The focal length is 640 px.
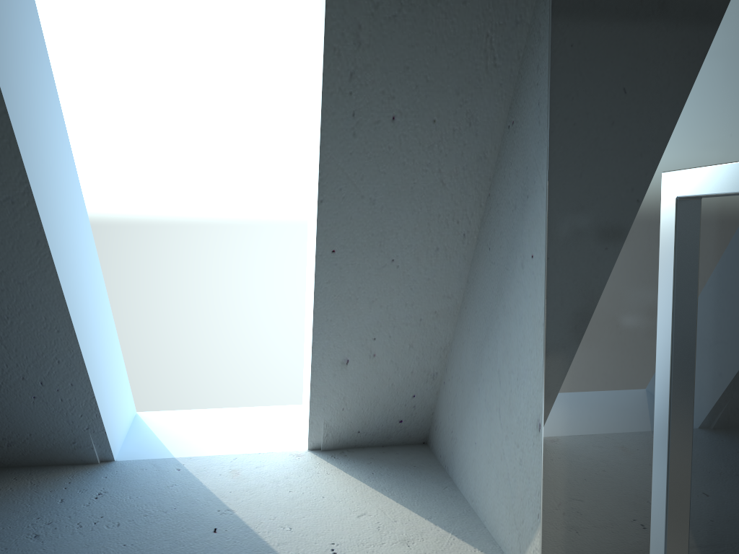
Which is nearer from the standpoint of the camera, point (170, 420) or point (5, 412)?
point (5, 412)

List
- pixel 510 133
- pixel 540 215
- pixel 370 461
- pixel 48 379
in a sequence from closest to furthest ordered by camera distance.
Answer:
pixel 540 215 < pixel 510 133 < pixel 48 379 < pixel 370 461

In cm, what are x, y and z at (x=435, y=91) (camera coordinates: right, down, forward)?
(15, -42, 145)

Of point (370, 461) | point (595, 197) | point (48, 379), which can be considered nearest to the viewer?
point (595, 197)

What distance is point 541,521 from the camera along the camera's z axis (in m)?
1.35

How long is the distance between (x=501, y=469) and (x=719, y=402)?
850mm

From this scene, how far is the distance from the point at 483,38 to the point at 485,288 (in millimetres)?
628

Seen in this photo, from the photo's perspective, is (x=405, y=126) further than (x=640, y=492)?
Yes

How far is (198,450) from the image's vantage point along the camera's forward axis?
2288 millimetres

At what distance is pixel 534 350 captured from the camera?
1374 mm

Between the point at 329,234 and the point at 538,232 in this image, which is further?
the point at 329,234

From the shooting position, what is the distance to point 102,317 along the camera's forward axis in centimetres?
208

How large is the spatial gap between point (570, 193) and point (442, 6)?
18.8 inches

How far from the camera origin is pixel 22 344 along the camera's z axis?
1799 millimetres

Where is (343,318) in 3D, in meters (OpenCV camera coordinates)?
(-0.08, 0.12, 1.89)

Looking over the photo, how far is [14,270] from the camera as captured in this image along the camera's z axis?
163 centimetres

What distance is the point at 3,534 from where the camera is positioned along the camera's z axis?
1679 millimetres

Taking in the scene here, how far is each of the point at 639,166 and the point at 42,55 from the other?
140cm

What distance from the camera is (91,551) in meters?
1.59

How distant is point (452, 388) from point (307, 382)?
546 millimetres

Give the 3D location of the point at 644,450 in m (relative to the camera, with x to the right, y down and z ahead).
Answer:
(0.42, 0.26, 0.97)

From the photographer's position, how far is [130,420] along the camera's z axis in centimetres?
246

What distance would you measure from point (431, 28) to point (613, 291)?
0.68 metres
